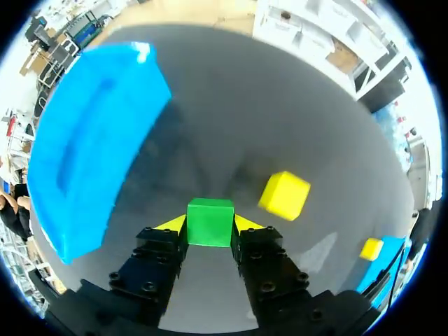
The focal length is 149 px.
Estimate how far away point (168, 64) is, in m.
0.161
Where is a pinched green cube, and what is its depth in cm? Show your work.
Position in the image: (211, 222)
Endpoints: (185, 220), (233, 224)
Size in pixels = √((233 − 185)² + (224 − 220)²) = 48 px
True size ≈ 3.2 cm
Depth = focal length × true size ÷ size in pixels = 149 × 3.2 ÷ 48 = 9.9 cm
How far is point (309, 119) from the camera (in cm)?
14.0
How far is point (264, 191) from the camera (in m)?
0.131
